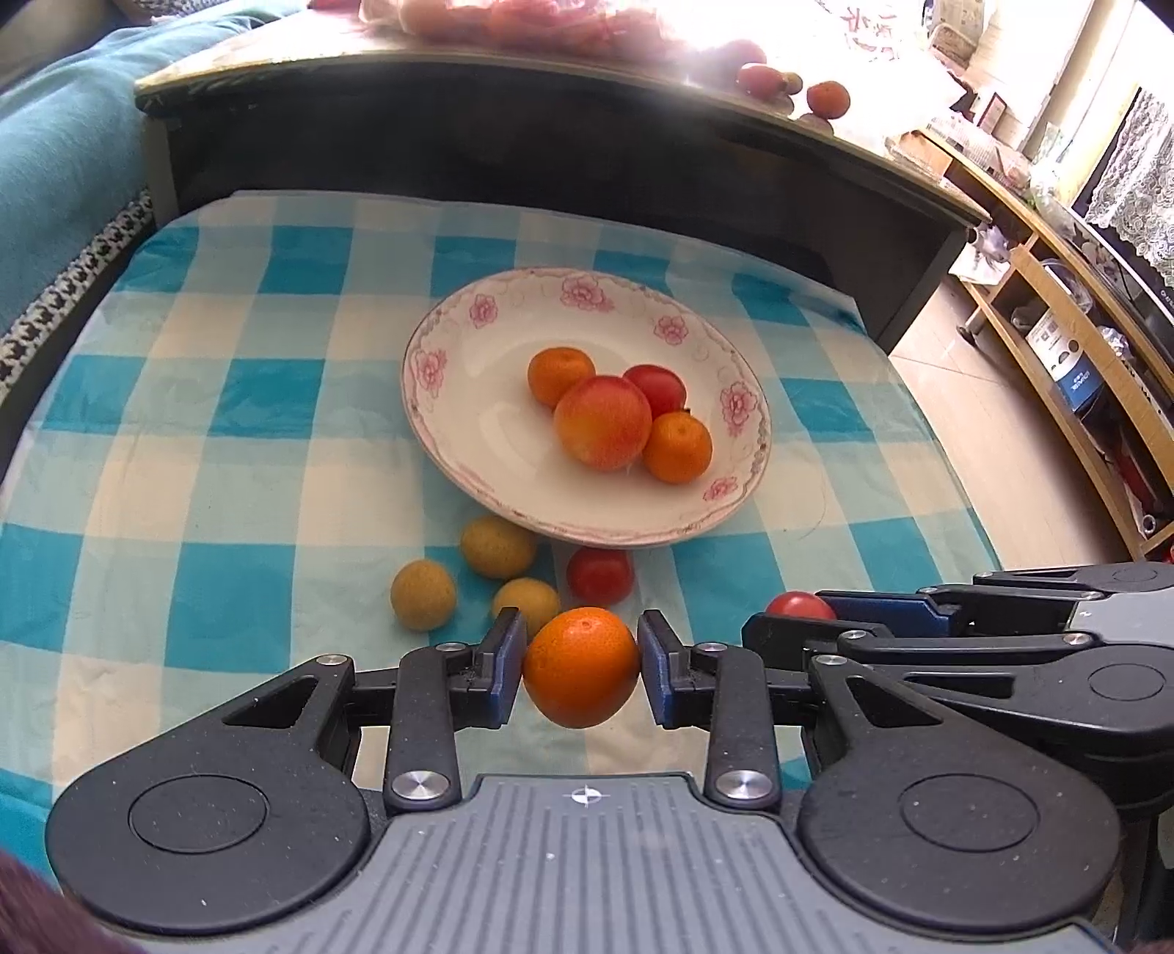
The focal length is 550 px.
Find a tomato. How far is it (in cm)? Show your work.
Location: (601, 577)
Edge pixels: (567, 574), (634, 581)
Apparent span = sqrt((634 - 567)^2 + (581 - 574)^2) = 67 px
Physical span ≈ 2.8 cm
Depth = focal length * physical span / apparent span = 550 * 2.8 / 67 = 23.0 cm
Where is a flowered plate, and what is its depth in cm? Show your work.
Location: (475, 415)
Edge pixels: (413, 334), (760, 480)
Apparent span = sqrt((760 - 413)^2 + (480 - 334)^2) = 376 px
Physical span ≈ 17.9 cm
Depth = focal length * physical span / apparent span = 550 * 17.9 / 376 = 26.2 cm
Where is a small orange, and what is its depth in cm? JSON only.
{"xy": [580, 667], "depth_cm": 13.1}
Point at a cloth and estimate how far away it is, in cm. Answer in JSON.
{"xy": [218, 492], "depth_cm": 20.9}
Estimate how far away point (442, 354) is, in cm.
26.3
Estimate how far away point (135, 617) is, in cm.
16.5
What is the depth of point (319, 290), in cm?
29.4
